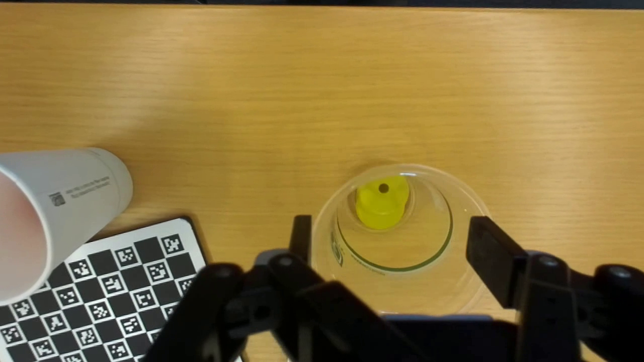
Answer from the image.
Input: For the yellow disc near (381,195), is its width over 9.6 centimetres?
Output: No
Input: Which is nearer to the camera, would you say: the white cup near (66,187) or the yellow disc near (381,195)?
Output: white cup
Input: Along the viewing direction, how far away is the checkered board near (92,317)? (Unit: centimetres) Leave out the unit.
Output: 31.2
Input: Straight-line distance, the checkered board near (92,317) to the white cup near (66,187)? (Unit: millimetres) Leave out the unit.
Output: 154
